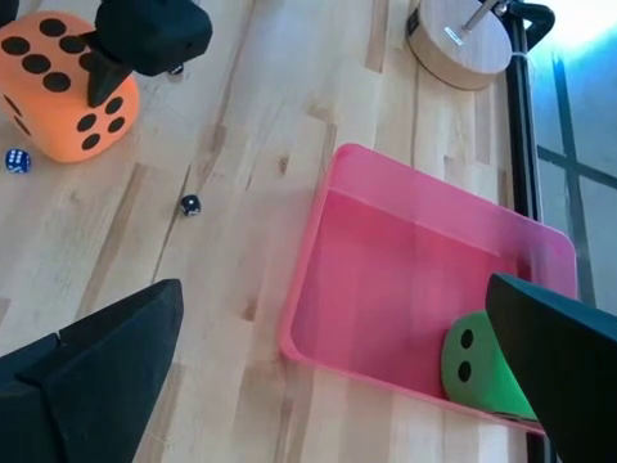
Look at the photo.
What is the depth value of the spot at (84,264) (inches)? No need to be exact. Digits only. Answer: 13
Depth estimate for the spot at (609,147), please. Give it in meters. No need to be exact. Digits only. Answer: 2.08
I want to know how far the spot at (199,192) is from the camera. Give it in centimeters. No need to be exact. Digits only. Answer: 37
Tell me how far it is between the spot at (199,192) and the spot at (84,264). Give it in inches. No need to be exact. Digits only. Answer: 4
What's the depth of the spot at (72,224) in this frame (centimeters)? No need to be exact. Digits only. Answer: 33
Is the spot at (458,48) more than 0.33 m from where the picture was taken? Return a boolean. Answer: true
